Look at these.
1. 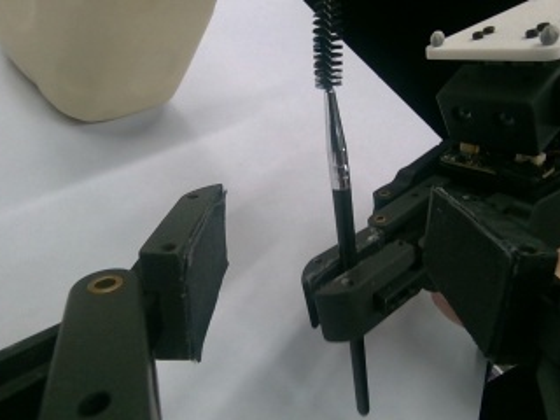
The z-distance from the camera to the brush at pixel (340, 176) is 12.7 centimeters.
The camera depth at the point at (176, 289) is 7.3 centimeters.
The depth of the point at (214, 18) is 35.3 centimeters.
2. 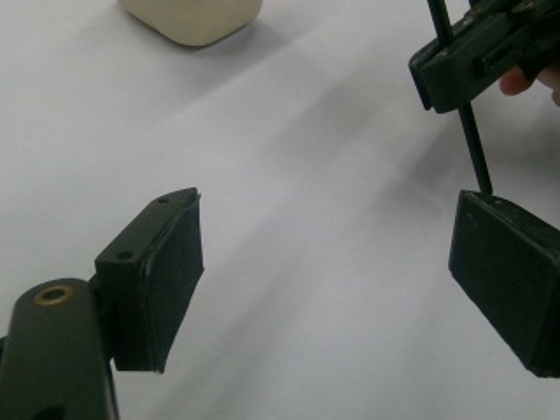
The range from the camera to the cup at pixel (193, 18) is 22.5 centimeters.
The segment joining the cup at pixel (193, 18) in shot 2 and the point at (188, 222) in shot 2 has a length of 17.9 centimeters.
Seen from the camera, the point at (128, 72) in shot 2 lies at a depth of 22.7 centimeters.
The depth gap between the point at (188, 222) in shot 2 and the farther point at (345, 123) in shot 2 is 14.6 centimeters.
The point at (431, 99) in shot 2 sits 15.7 centimeters from the camera.
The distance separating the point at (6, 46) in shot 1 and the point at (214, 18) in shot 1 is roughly 19.5 centimeters.
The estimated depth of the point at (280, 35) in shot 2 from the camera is 27.6 centimeters.
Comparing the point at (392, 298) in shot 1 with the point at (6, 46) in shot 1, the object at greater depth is the point at (6, 46) in shot 1.
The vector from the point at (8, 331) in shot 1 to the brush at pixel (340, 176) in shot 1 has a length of 13.9 centimeters.
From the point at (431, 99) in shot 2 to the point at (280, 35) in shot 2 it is 15.7 centimeters.
